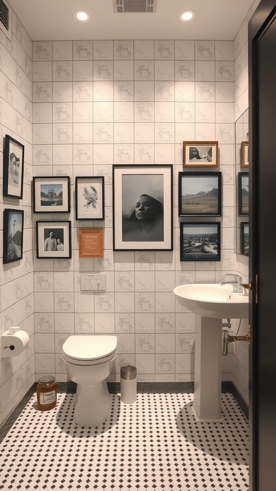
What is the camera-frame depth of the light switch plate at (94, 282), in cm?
258.8
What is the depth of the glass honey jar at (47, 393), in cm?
237.1
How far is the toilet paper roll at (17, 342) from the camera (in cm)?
201.8
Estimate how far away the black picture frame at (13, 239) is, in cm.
215.8
